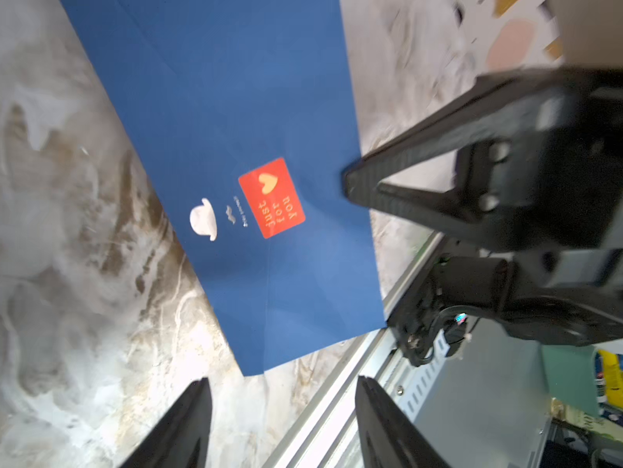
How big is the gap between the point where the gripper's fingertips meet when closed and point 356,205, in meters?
0.092

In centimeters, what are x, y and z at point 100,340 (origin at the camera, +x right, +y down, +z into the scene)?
(-11.6, 5.5, 13.0)

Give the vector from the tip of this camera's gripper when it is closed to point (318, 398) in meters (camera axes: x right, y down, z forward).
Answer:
(0.015, 0.078, 0.129)

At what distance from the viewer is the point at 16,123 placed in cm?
11.3

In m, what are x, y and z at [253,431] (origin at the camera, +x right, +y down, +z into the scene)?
(-0.043, 0.135, 0.184)

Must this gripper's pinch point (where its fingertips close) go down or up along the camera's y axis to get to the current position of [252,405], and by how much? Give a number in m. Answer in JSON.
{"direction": "down", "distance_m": 0.064}

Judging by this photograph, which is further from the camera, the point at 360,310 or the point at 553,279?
the point at 360,310

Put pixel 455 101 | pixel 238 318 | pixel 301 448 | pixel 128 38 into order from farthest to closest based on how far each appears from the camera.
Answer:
pixel 301 448, pixel 238 318, pixel 455 101, pixel 128 38

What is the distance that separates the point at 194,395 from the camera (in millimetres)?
78

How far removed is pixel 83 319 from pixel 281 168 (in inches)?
5.06

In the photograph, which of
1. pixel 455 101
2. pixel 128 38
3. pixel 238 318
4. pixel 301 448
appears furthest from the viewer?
pixel 301 448

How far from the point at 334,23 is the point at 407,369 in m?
0.303

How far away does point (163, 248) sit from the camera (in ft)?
0.497

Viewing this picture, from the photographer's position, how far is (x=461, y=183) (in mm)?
144

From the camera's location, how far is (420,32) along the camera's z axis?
0.334 metres

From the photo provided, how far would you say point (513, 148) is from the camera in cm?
11.2

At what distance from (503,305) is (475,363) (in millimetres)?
182

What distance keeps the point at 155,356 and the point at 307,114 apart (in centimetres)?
15.3

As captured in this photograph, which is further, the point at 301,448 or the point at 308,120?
the point at 301,448

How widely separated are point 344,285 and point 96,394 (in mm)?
150

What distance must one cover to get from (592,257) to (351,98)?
0.107 metres

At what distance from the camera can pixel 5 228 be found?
109 millimetres

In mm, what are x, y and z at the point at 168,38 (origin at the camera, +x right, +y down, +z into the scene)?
(-61, -77, 107)

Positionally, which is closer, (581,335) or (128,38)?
(128,38)

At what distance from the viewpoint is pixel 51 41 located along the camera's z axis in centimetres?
12.3

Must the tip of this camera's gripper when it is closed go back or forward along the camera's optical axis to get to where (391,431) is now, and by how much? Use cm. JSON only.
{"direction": "back", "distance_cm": 2.4}

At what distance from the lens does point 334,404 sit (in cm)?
23.3
